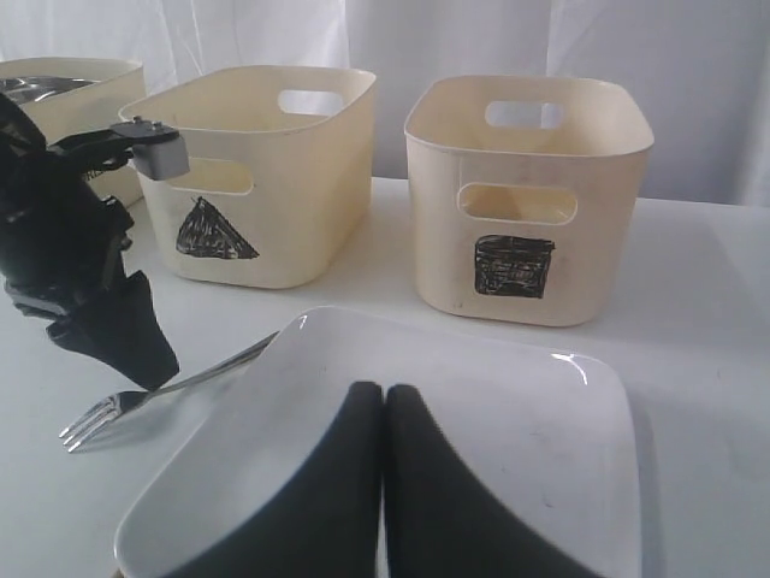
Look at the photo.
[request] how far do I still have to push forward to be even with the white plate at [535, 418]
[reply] 207 mm ahead.
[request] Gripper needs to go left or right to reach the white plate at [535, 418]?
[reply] My answer: right.
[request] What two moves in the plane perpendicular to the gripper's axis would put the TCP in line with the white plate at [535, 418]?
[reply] The gripper should go 96 mm right and 142 mm down.
